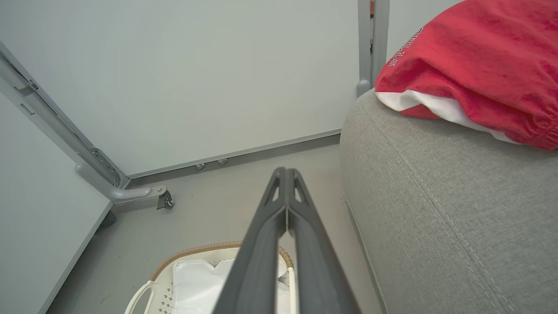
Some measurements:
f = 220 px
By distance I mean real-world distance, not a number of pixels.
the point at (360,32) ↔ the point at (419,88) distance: 17.4 inches.
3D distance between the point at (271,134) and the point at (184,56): 14.5 inches.
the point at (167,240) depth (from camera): 28.4 inches.
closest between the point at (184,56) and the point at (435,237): The point at (435,237).
